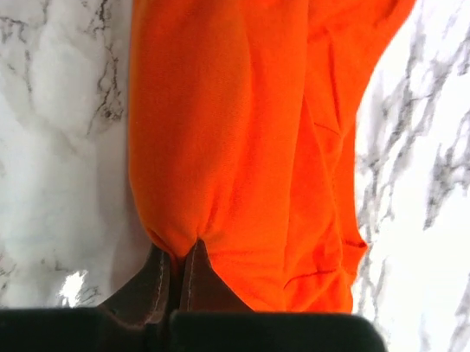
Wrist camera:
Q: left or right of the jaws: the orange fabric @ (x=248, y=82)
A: right
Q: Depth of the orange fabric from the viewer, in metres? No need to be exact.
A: ~0.13 m
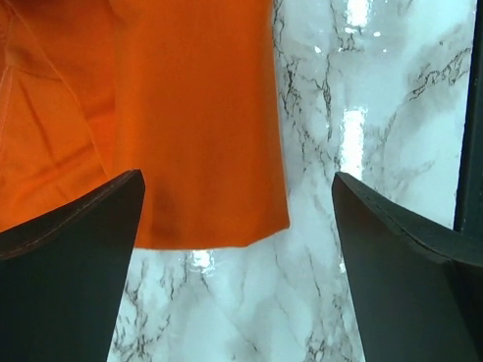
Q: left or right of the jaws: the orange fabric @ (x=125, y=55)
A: left
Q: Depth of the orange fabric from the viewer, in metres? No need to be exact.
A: ~0.17 m
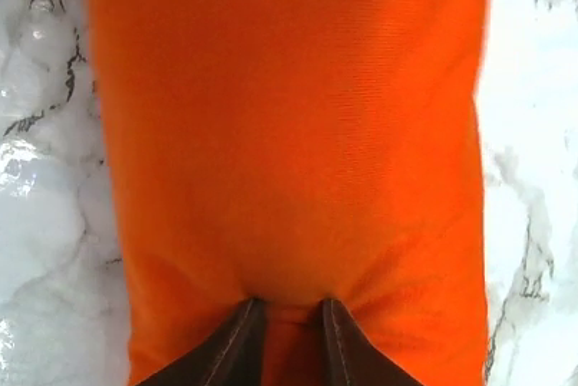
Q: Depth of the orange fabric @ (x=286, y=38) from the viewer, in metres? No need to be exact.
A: ~0.11 m
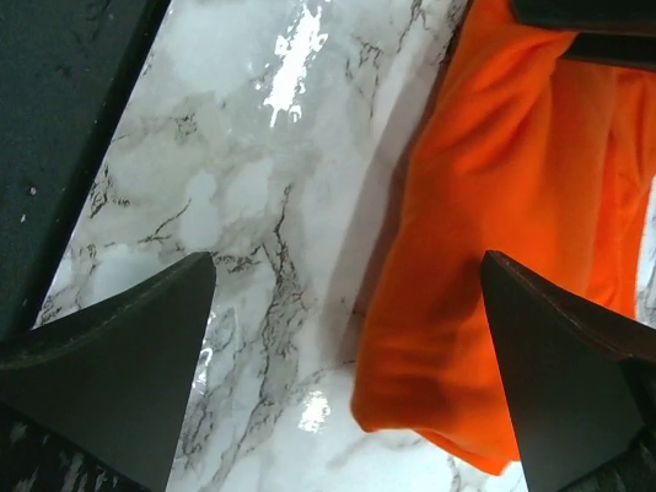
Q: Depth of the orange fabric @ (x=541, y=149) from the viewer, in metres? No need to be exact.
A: ~0.17 m
